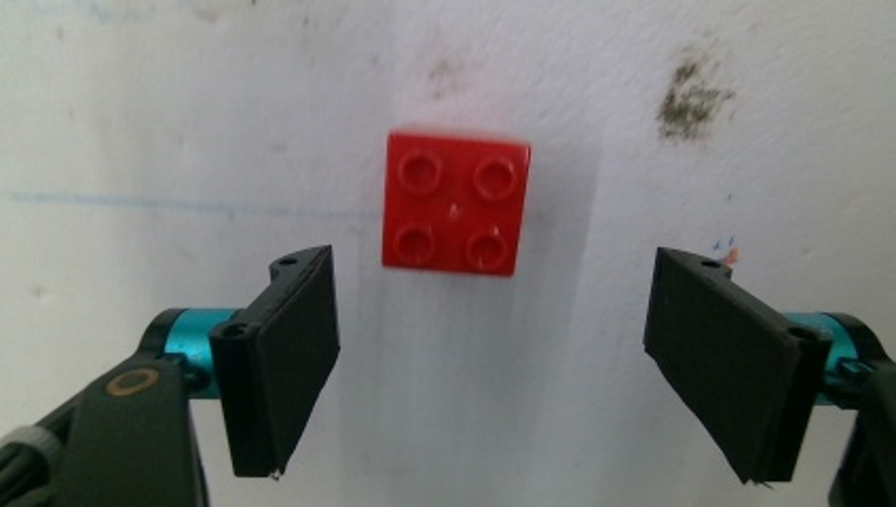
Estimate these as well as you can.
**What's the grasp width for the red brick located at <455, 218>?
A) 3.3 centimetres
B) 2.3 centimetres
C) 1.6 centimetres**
A)

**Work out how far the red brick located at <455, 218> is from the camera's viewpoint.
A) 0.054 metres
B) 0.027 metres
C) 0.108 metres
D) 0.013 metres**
C)

